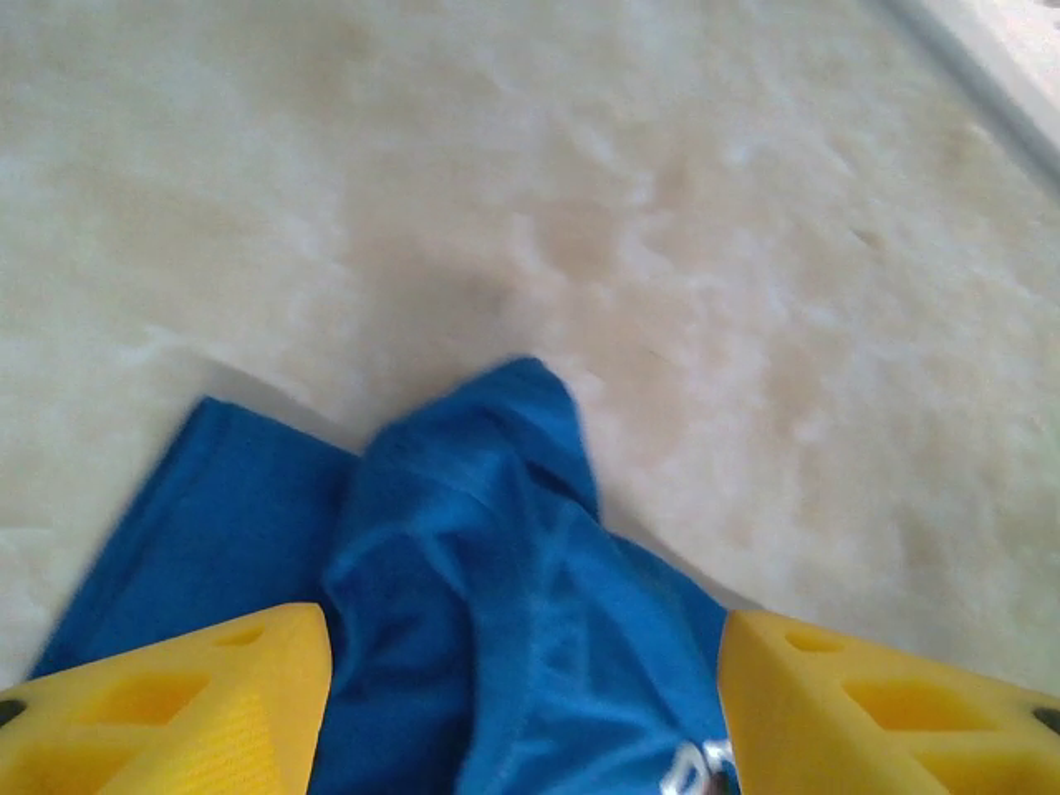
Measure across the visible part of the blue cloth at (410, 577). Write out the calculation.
Physical span ≈ 21.2 cm
Endpoints: (88, 577), (684, 577)
Span in pixels = 684 - 88 = 596 px
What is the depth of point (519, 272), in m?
0.25
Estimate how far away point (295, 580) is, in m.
0.21
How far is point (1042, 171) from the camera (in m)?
0.41
